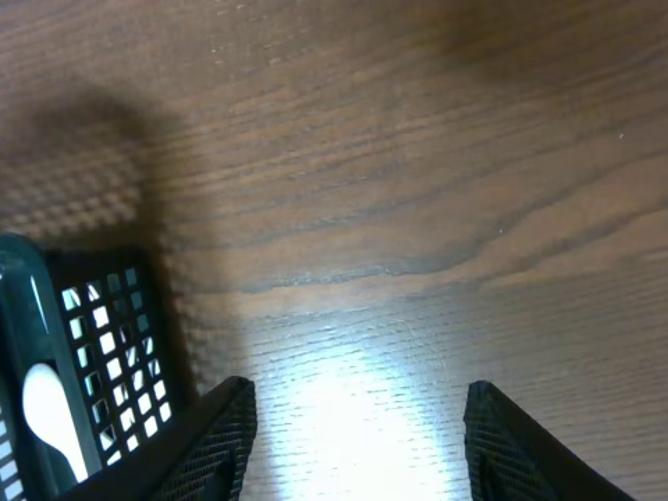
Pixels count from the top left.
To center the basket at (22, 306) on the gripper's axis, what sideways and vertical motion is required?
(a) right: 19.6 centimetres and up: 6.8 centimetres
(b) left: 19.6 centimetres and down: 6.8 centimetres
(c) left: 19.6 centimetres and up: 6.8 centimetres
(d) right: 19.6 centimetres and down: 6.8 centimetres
b
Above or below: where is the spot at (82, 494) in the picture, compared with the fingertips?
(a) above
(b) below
b
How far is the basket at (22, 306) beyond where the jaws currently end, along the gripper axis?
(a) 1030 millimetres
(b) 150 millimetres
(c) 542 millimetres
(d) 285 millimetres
b
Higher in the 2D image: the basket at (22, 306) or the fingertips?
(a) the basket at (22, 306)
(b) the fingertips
a
